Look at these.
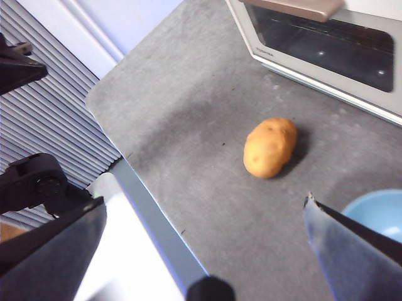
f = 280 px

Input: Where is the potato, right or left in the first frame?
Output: right
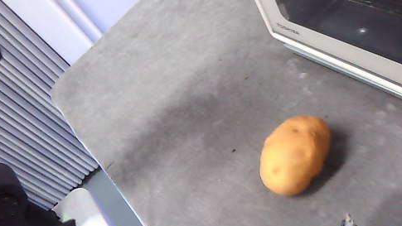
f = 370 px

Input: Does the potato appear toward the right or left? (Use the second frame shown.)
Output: right
